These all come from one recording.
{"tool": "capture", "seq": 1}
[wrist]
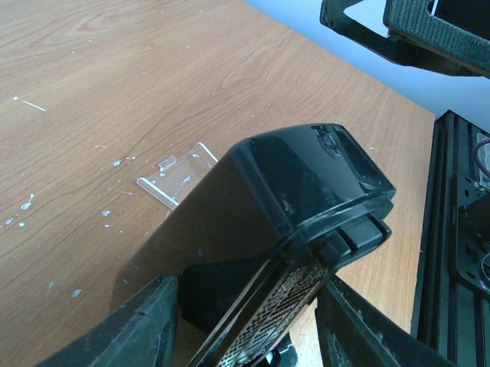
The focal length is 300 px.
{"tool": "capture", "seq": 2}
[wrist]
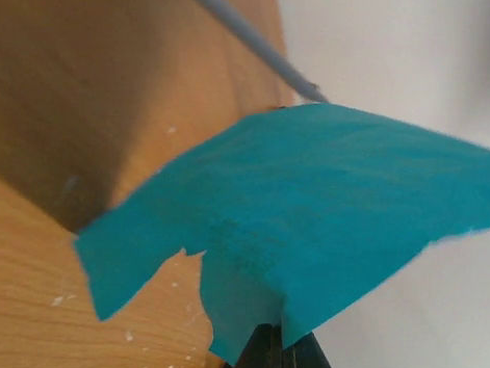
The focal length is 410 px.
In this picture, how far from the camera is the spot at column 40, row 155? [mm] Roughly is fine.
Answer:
I'd estimate 202 mm.
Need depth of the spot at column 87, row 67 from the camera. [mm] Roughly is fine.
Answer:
Around 228 mm.
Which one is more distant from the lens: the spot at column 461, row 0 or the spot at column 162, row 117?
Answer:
The spot at column 461, row 0.
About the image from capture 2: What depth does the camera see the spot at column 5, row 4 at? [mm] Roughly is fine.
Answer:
Looks like 177 mm.
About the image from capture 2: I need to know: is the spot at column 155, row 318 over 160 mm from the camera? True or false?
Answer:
True
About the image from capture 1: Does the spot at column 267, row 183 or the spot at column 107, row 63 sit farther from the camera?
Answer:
The spot at column 107, row 63, it's more distant.
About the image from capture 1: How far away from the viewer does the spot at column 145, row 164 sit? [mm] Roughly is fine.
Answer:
That's 297 mm.
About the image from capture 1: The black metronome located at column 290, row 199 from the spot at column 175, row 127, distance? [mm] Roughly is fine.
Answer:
Somewhere around 302 mm.
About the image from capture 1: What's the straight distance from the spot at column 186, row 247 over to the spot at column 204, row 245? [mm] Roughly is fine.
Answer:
About 11 mm.
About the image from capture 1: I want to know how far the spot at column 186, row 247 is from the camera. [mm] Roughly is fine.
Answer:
90 mm from the camera.
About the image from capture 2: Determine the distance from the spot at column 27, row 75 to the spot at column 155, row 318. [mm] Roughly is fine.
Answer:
Best guess: 215 mm.
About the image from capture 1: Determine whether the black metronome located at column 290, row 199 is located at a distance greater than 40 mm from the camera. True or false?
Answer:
True
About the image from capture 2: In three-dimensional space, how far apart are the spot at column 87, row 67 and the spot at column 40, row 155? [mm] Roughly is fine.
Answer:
Somewhere around 57 mm.
